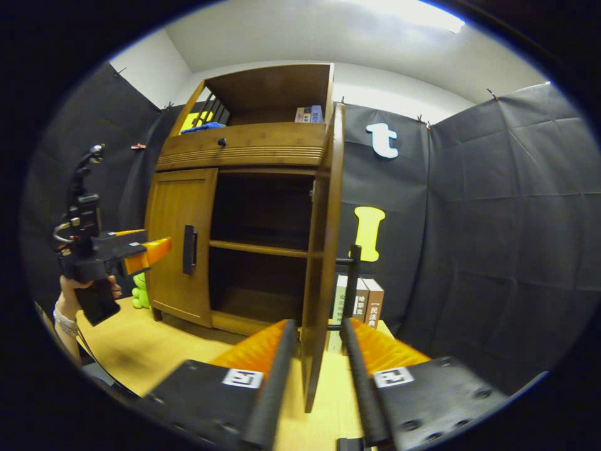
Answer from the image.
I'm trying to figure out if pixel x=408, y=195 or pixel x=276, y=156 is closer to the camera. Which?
pixel x=276, y=156
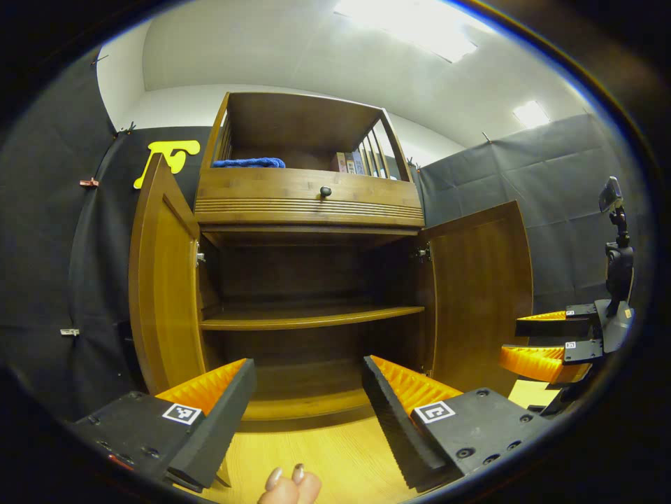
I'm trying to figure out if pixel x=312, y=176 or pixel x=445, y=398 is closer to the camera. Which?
pixel x=445, y=398
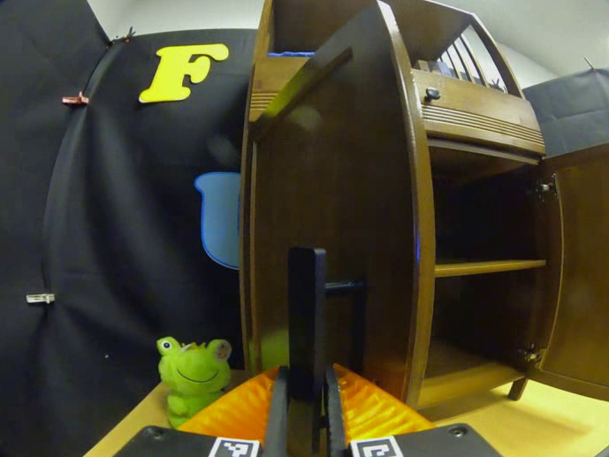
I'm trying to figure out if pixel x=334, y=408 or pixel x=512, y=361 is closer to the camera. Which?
pixel x=334, y=408
